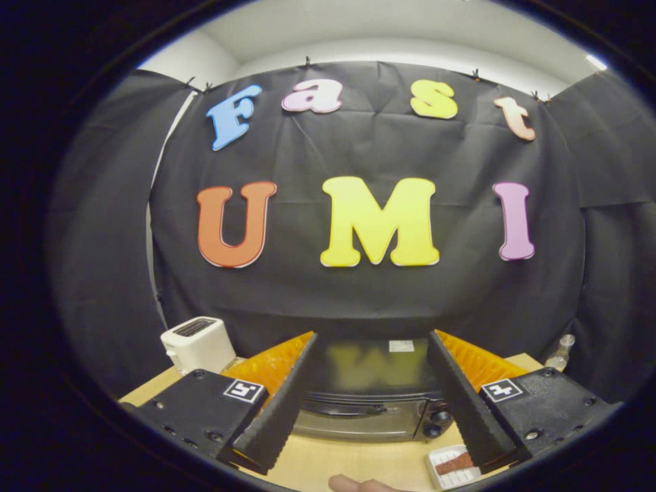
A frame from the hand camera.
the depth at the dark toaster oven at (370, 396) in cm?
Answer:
approx. 23.6 cm
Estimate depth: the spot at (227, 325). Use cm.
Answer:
approx. 66.7 cm
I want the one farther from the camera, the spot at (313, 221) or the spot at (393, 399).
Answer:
the spot at (313, 221)
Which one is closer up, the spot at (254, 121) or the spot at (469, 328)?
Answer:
the spot at (469, 328)
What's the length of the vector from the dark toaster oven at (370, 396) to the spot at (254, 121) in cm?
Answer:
approx. 97.3 cm
